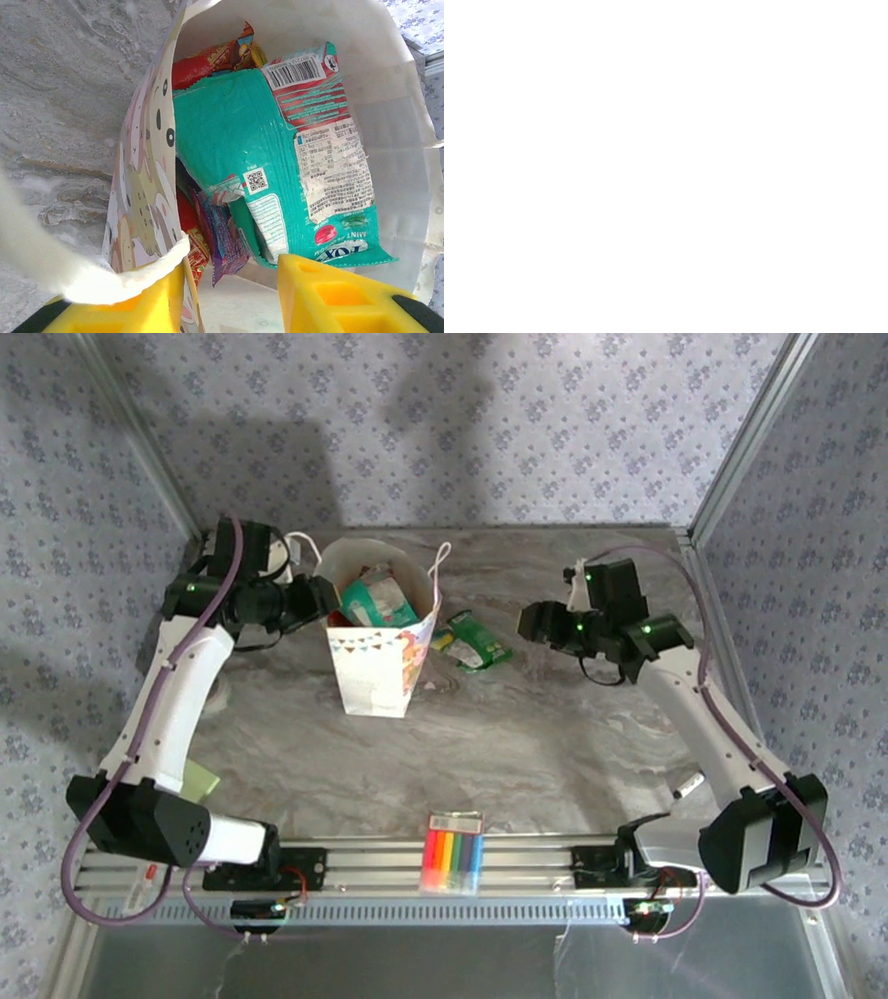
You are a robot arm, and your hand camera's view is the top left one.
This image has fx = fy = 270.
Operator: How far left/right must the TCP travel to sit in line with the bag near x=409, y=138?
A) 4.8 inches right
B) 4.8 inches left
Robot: A
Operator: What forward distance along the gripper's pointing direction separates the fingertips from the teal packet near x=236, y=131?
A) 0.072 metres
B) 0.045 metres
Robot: A
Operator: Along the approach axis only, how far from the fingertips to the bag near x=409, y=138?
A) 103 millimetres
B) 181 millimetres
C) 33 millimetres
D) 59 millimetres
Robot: A
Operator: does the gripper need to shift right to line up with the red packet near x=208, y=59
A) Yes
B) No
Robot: B
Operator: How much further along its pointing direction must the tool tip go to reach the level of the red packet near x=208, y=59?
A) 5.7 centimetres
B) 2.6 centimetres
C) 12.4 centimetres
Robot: C
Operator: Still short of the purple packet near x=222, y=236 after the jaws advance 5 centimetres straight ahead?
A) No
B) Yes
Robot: B
